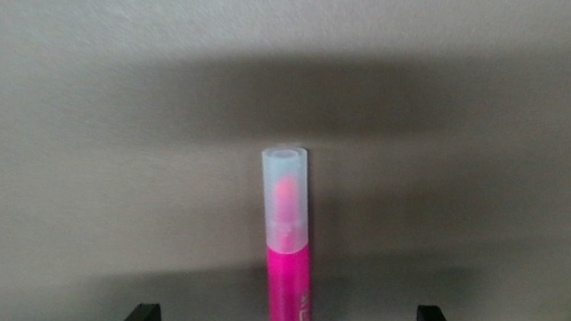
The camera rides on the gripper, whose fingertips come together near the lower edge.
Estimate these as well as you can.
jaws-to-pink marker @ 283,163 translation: 0.0 inches left, 2.3 inches up and 0.5 inches back.
